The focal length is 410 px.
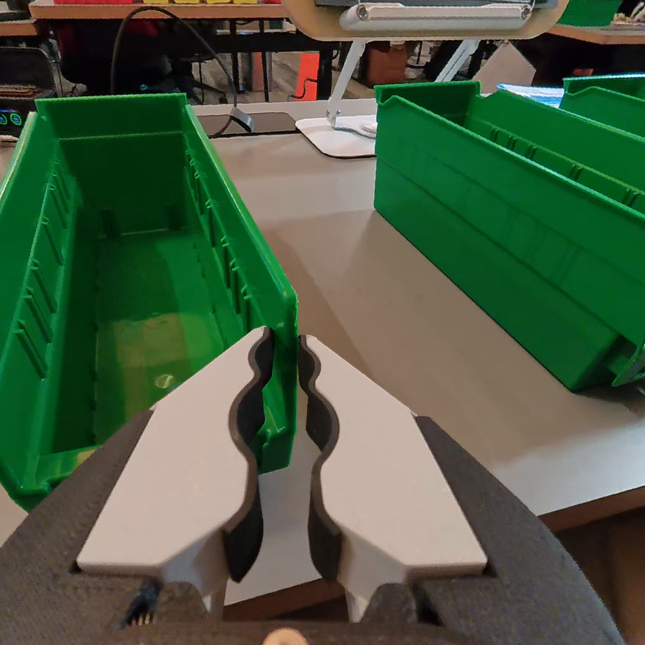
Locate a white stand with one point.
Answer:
(347, 82)

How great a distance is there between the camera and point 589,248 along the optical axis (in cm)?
22.6

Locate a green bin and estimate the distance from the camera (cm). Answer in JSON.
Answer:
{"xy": [141, 286], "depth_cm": 30.1}

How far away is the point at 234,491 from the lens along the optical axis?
2.81 inches

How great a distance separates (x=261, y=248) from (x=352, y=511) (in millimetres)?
110

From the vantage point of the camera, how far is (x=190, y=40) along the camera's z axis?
1691 mm

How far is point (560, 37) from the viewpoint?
244.6 centimetres

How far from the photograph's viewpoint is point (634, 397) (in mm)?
256

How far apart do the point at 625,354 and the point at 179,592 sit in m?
0.247

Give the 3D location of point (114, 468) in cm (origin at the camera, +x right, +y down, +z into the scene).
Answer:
(-4.1, 2.9, 7.4)

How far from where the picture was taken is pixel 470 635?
52mm

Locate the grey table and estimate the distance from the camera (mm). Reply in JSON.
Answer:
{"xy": [387, 361], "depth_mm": 265}

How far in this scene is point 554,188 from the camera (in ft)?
0.785

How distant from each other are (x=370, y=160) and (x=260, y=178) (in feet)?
0.493

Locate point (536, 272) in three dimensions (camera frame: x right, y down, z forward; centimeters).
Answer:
(12.4, -2.6, 26.1)

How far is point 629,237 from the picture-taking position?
0.207 m
